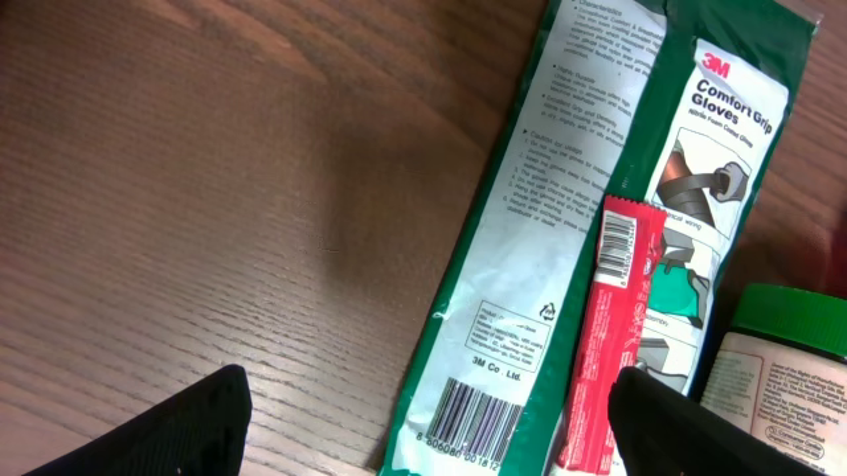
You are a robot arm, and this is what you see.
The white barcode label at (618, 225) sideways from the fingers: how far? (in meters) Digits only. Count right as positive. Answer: 0.087
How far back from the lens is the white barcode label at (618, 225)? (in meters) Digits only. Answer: 0.195
